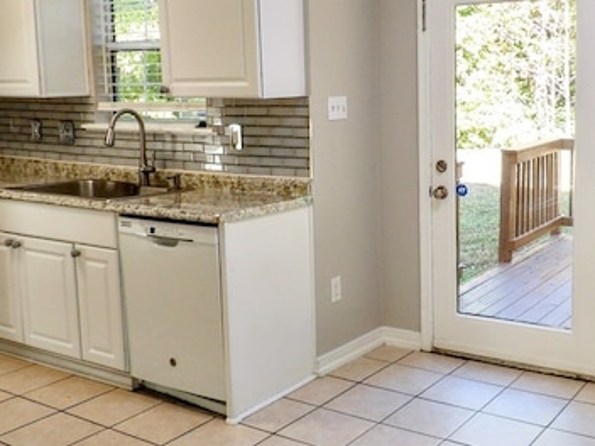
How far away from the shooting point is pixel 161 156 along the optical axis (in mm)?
4228

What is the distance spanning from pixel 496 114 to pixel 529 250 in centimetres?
69

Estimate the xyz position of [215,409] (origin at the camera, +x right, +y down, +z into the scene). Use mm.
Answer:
(-343, 798, 3380)

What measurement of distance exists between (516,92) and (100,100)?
240 centimetres

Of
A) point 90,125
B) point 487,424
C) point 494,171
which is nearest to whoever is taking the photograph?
point 487,424

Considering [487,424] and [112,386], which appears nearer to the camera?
[487,424]

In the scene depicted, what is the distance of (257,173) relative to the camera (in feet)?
12.4

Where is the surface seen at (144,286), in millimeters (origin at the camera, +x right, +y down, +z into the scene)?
(-666, 276, 3491)

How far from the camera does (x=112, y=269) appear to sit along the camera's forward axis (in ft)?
11.8

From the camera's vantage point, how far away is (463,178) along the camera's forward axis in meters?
3.76

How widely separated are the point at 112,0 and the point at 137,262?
1731 millimetres

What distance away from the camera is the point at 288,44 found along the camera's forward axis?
11.3ft

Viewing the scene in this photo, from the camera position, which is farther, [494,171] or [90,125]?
[90,125]

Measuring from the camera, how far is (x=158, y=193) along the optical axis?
12.9 ft

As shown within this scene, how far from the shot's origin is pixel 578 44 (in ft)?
10.8

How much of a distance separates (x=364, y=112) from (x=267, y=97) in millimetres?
685

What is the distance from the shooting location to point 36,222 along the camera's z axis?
391 centimetres

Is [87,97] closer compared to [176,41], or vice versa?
[176,41]

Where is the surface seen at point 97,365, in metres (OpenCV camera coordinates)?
(-0.95, 0.68, 3.83)

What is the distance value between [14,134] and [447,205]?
113 inches

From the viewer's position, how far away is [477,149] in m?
3.69

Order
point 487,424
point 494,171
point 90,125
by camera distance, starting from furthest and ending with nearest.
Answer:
point 90,125
point 494,171
point 487,424

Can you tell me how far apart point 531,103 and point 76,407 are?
248 centimetres
